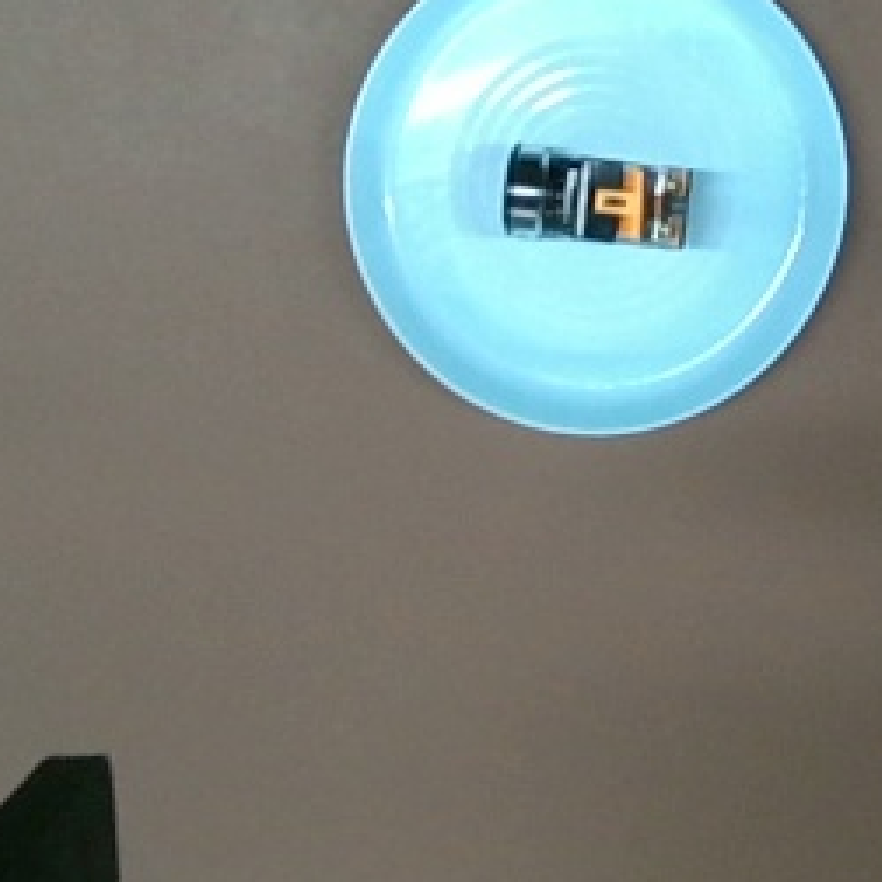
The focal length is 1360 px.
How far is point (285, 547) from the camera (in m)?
0.546
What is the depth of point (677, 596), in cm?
53.9
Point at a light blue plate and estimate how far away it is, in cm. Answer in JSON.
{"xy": [596, 43], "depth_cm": 50.4}
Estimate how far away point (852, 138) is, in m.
0.511
